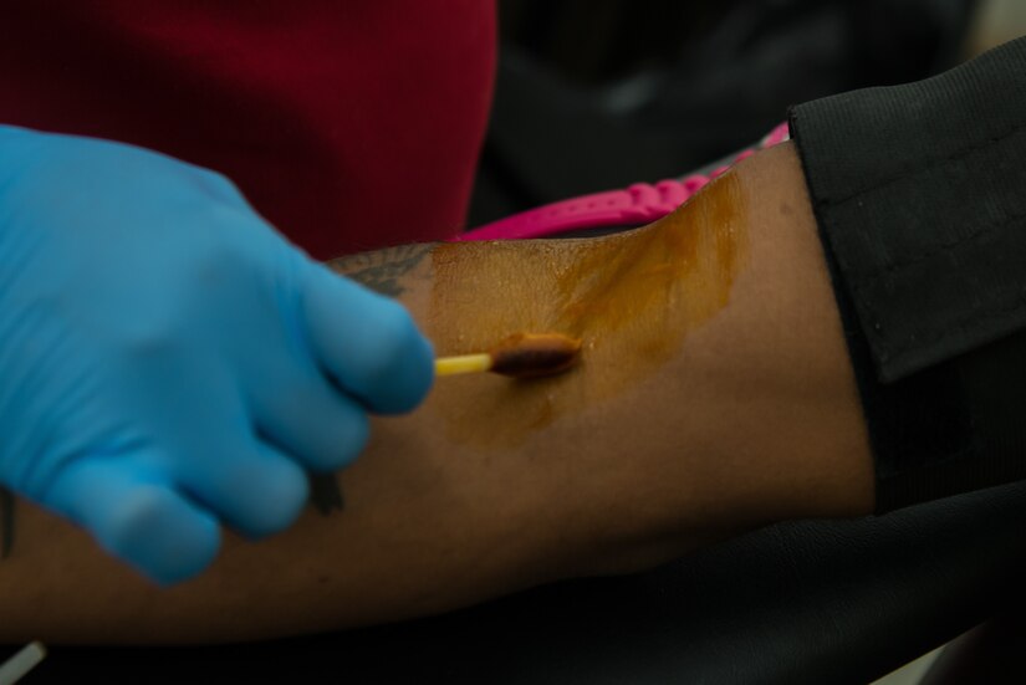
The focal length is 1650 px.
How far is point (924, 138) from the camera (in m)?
0.445
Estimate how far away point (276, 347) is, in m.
0.431
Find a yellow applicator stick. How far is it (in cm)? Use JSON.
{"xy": [517, 357], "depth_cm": 44.9}
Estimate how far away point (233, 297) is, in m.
0.426
